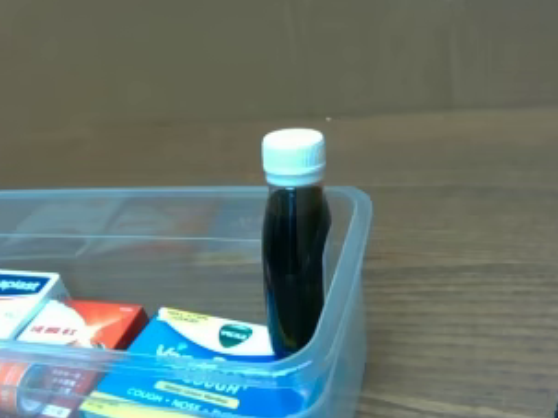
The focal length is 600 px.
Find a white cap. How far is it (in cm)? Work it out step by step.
Position in the image: (293, 146)
Edge pixels: (262, 157), (325, 157)
Span in the image = 325 - 262 = 63 px
Real span ≈ 2.9 cm
Distance from the camera = focal length × real span / span in the image = 600 × 2.9 / 63 = 27.6 cm
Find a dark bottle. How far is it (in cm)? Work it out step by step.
Position in the image: (297, 220)
Edge pixels: (262, 242), (324, 243)
Span in the image = √((324 - 262)² + (243 - 242)²) = 62 px
Real span ≈ 3.0 cm
Distance from the camera = focal length × real span / span in the image = 600 × 3.0 / 62 = 29.0 cm
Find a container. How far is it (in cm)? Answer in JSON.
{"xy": [150, 247], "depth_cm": 38.0}
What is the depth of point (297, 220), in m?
0.284
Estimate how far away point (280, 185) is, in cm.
28.3
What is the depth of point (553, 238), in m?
0.402
